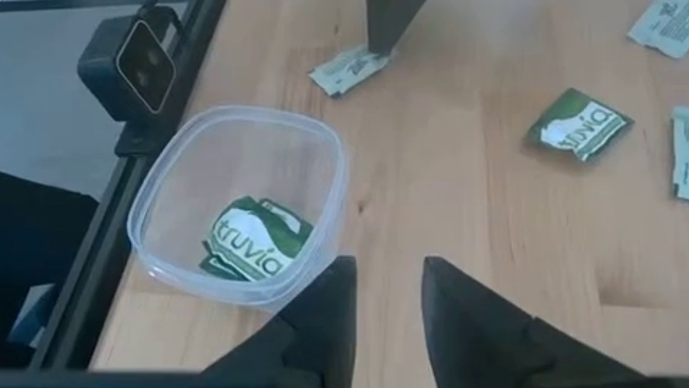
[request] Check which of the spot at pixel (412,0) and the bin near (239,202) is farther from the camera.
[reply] The spot at pixel (412,0)
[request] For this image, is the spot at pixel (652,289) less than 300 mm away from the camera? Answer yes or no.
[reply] Yes
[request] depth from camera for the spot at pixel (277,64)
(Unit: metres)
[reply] 0.317 m
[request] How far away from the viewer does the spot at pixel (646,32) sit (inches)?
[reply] 11.2 in
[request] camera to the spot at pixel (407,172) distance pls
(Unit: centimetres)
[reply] 25.3 cm
